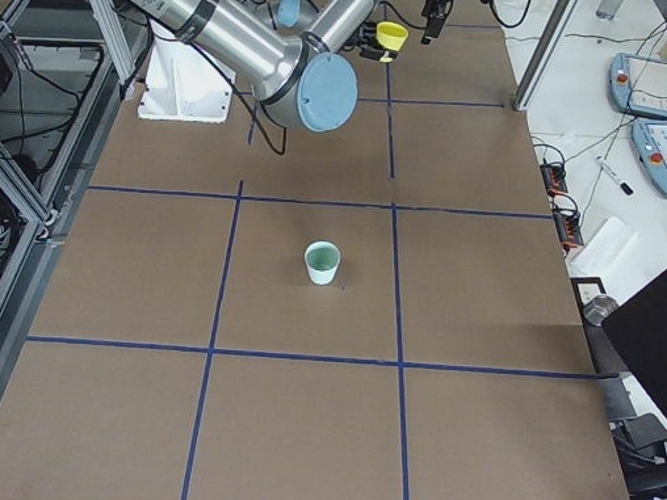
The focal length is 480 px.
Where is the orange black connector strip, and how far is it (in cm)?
(567, 223), 128.7 cm
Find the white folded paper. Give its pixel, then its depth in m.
(608, 248), 1.271 m
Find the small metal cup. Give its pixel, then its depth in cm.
(596, 311), 108.3 cm
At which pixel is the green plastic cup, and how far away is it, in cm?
(322, 257), 111.8 cm
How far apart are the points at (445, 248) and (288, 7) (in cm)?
71.4
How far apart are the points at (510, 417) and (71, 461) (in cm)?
83.9
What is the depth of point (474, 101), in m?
1.47
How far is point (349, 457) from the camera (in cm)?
90.9
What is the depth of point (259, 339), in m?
1.04
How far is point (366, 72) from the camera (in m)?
1.55
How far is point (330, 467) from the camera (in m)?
0.90
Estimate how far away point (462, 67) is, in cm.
156.3
